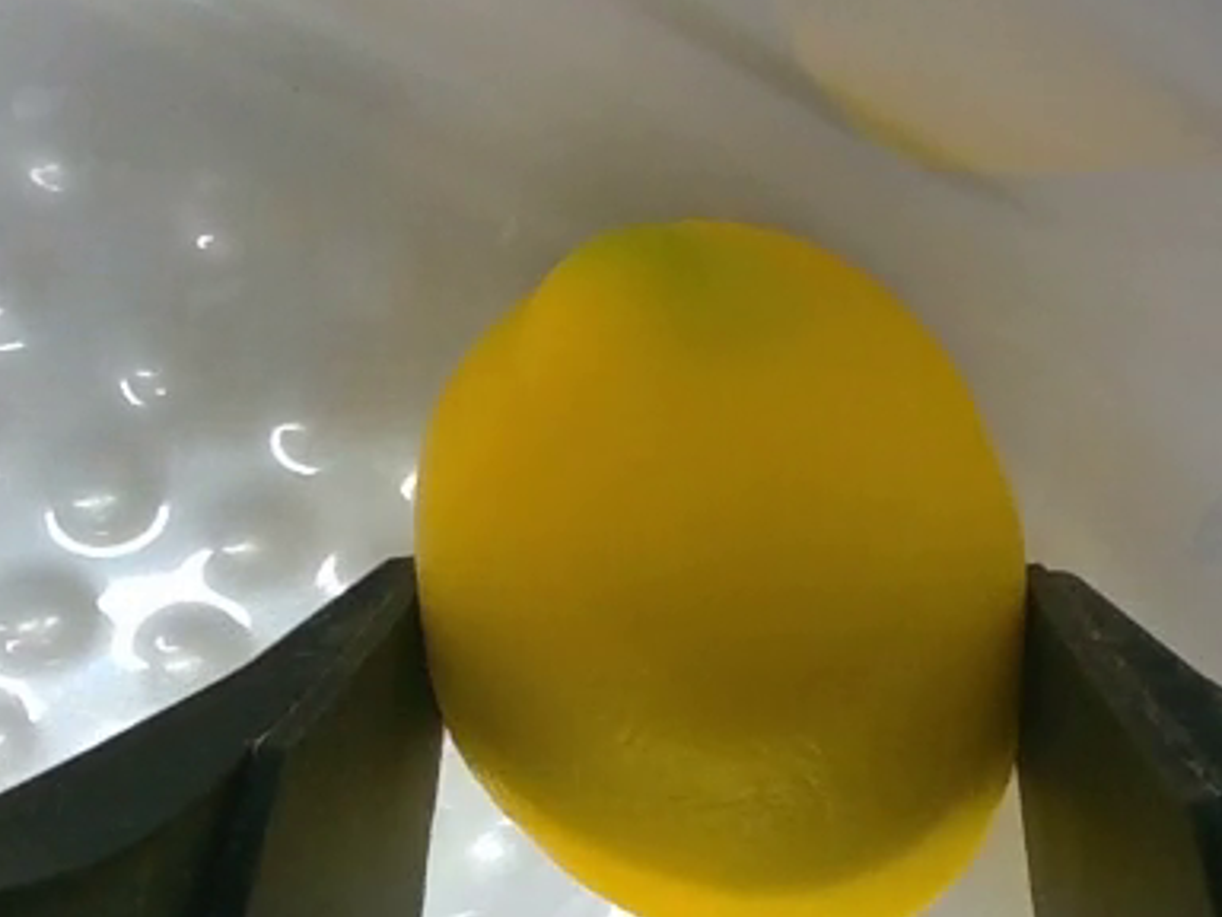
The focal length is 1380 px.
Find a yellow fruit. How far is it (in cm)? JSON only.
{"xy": [720, 546], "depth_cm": 12.4}
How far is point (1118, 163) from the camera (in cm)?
17.7
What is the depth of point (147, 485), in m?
0.156
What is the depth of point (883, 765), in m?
0.126
